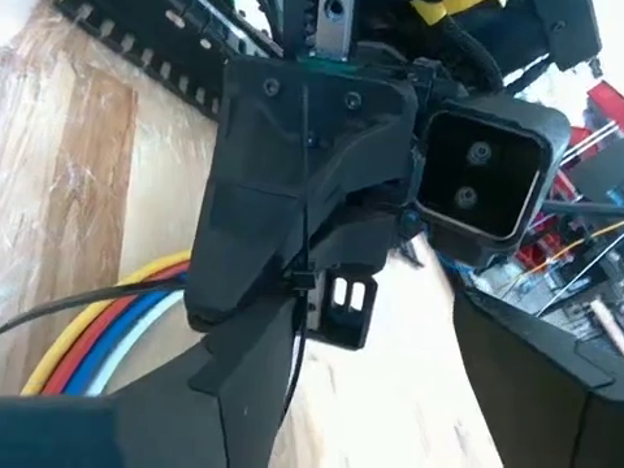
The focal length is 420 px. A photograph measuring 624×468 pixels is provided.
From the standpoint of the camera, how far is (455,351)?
1.223 ft

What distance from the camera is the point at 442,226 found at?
15.2cm

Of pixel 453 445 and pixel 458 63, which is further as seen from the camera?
pixel 453 445

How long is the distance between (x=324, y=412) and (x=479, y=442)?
0.171 meters

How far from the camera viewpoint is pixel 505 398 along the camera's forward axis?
78 mm

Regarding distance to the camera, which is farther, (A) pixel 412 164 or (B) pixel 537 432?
(A) pixel 412 164

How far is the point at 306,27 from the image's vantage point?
0.441 ft

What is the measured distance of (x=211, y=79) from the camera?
0.319 m

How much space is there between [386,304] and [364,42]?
0.736 ft

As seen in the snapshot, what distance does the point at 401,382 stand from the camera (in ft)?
0.903

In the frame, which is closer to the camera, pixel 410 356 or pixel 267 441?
pixel 267 441

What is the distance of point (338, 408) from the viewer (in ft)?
0.713

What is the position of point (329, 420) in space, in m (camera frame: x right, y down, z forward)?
(0.009, 0.093, 0.208)

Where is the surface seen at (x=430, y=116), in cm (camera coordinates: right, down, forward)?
(3.9, -3.8, 13.4)

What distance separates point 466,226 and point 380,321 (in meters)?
0.166

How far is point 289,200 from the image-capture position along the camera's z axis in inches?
4.19

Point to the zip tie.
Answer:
(303, 280)

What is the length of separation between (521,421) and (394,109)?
0.292 feet
